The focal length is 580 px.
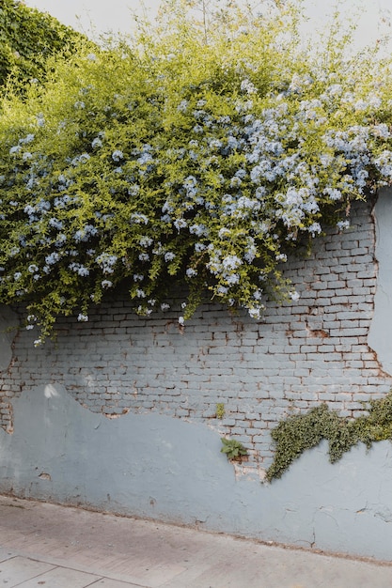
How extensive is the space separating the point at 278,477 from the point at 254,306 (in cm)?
155

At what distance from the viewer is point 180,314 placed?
5.95 meters

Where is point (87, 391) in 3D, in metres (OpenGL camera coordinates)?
(-1.23, -1.10, -6.59)

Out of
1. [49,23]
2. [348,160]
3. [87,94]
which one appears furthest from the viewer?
[49,23]

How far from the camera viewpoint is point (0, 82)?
893cm

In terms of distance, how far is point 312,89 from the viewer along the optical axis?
5188 mm

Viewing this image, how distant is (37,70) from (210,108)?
520 centimetres

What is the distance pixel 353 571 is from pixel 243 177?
3330 millimetres

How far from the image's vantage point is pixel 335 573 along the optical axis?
4.57 meters

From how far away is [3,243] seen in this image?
593 centimetres

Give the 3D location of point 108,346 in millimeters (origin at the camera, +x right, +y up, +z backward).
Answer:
(-974, -582, -6477)

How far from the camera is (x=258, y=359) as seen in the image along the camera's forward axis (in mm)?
5453

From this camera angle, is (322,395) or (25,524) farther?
(25,524)

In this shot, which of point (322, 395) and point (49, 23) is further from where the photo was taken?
point (49, 23)

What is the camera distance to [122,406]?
20.7 ft

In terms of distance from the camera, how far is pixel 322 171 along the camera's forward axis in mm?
4660

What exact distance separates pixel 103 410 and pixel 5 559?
1809 millimetres

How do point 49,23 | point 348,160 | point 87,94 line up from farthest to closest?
1. point 49,23
2. point 87,94
3. point 348,160

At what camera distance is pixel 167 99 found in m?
5.38

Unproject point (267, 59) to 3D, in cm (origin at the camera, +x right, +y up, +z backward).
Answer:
(66, 215, -534)

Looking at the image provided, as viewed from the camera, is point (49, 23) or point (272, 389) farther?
point (49, 23)

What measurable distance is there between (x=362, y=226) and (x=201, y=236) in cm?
139

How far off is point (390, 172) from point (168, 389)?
3015 mm
